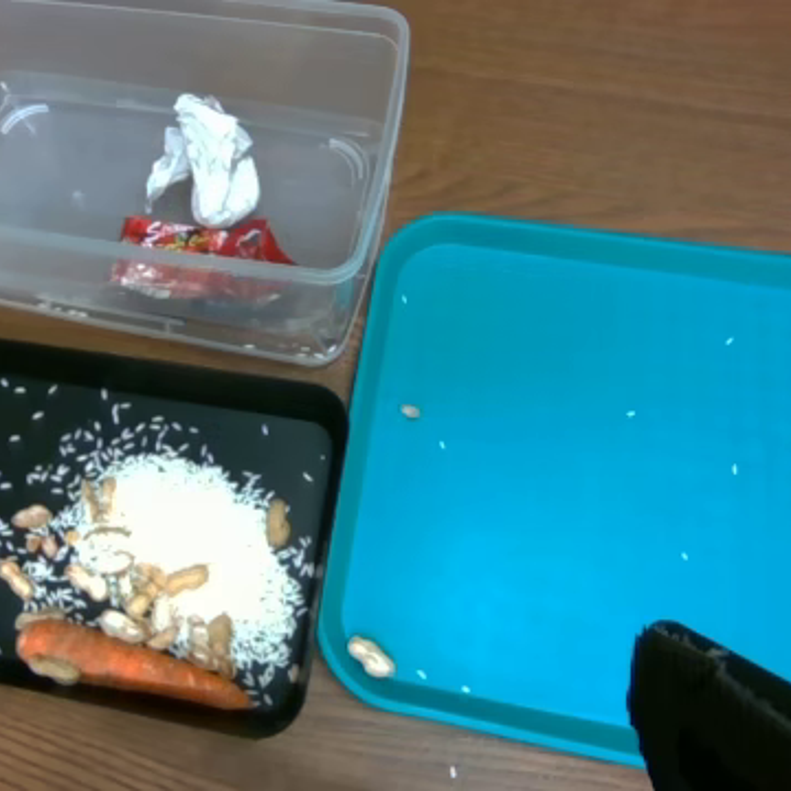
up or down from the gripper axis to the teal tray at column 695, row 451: down
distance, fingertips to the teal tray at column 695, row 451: 39 cm
